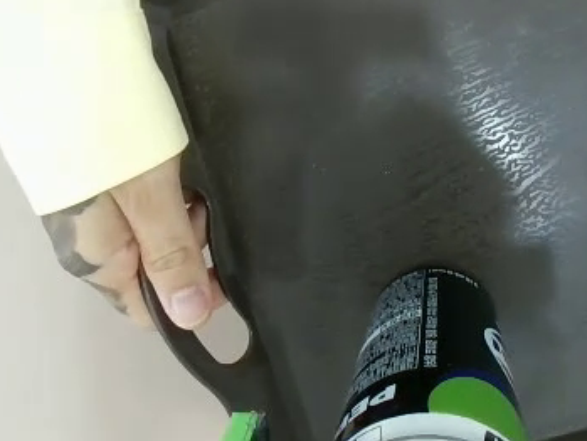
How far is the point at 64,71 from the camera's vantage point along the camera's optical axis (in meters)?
0.202

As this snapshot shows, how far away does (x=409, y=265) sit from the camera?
0.262m

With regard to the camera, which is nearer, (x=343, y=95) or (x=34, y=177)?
(x=34, y=177)

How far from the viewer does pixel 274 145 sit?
0.859 ft

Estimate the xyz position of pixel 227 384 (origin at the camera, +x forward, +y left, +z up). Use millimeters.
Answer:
(255, 29, -70)

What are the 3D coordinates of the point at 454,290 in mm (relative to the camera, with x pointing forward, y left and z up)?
(226, -61, -27)

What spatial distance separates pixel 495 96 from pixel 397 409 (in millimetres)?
152

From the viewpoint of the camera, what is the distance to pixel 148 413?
0.493m

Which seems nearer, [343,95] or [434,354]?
[434,354]

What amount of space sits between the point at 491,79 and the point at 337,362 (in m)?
0.144

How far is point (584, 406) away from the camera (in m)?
0.260

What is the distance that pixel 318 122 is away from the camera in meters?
0.256

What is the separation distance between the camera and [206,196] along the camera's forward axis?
0.264m

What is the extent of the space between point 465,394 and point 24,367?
48.3cm

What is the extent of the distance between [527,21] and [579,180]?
0.233 feet

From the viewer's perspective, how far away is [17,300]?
502 millimetres

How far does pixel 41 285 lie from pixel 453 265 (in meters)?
0.372

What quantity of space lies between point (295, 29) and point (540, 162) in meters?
0.118

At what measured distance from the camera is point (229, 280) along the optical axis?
0.272m

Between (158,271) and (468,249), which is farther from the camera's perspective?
(468,249)

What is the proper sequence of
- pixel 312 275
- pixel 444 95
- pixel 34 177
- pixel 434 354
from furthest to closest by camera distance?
pixel 312 275, pixel 444 95, pixel 34 177, pixel 434 354

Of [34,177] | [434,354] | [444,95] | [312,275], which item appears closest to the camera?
[434,354]

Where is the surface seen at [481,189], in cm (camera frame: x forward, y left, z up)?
(24.9, -7.9, 1.3)
